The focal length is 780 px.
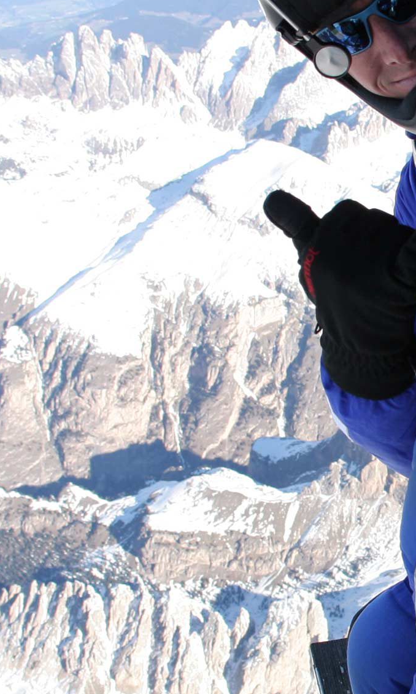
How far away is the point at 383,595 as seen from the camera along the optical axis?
2457 millimetres

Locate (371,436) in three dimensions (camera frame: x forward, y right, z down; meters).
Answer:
(1.86, 0.40, 0.22)

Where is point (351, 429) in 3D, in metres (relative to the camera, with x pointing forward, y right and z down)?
(1.94, 0.36, 0.21)

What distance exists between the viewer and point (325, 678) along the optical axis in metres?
2.63

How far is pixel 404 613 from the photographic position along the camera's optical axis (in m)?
2.33

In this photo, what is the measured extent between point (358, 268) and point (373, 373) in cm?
27

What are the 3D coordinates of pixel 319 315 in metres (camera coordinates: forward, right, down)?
(1.65, 0.24, -0.07)

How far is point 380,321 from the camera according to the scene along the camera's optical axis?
5.16 feet

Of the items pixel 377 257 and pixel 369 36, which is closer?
pixel 377 257

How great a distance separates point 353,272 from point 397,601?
128cm

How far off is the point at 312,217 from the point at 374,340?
0.29 meters

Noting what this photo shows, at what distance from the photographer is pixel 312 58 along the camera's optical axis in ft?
6.46

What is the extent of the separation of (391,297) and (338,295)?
11 cm

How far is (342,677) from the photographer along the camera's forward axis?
2.60 m

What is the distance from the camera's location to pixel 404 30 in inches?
70.8

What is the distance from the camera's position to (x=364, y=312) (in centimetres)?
157

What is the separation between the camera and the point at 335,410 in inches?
75.7

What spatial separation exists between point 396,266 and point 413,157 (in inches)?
31.2

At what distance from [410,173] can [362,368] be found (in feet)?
2.89
